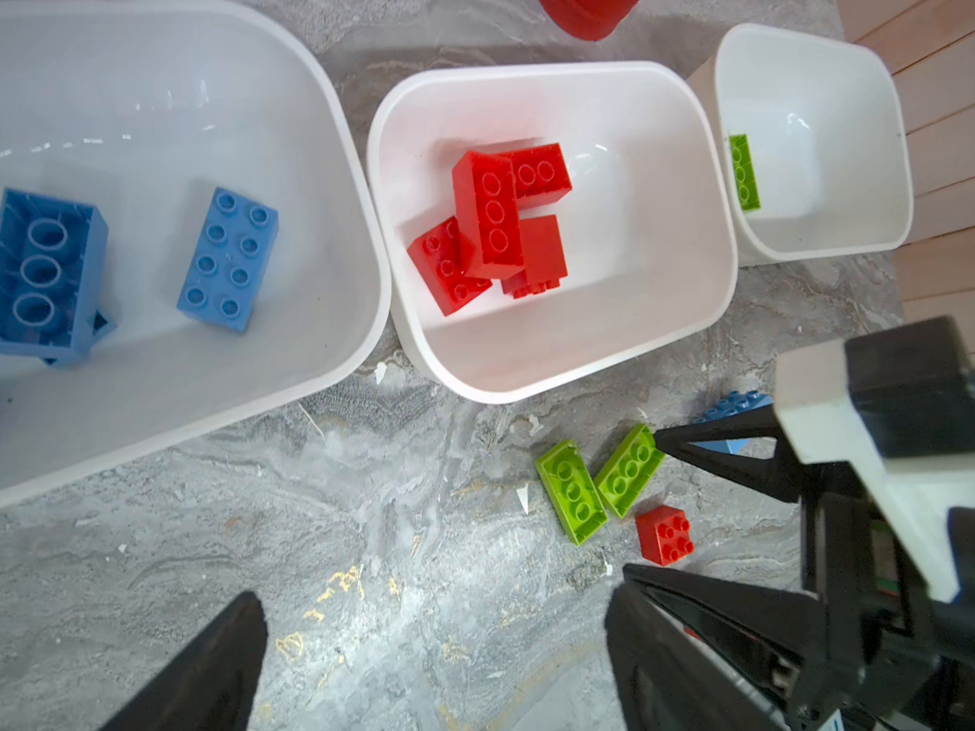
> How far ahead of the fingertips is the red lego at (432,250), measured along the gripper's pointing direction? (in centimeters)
18.6 cm
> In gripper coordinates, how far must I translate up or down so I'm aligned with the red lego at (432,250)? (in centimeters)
4.0 cm up
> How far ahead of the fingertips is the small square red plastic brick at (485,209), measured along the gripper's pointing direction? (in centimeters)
18.2 cm
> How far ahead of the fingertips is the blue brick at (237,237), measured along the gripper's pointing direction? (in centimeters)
15.6 cm
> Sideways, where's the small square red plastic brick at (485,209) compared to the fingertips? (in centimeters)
2.8 cm to the right
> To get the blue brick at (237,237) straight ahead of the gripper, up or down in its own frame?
up
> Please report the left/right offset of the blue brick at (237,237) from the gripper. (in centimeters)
10.2 cm to the left
